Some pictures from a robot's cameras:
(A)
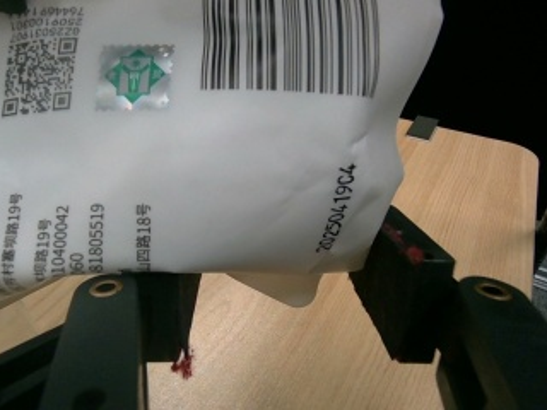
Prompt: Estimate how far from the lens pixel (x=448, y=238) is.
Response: Estimated at 24.6 cm.

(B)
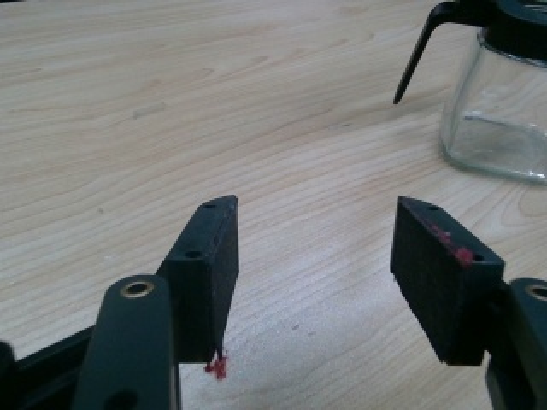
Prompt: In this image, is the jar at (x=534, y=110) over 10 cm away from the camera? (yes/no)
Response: Yes.

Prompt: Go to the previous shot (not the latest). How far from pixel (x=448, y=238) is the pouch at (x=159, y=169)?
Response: Estimated: 23.0 cm.

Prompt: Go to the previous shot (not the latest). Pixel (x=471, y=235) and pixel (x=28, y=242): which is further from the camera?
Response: Probably pixel (x=471, y=235).

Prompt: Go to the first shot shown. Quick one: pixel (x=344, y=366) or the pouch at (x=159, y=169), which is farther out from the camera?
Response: I'd go with pixel (x=344, y=366).

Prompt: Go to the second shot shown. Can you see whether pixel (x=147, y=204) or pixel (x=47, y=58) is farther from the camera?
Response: I think pixel (x=47, y=58).

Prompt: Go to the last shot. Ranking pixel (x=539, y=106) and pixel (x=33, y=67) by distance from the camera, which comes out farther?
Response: Pixel (x=33, y=67) is the more distant one.

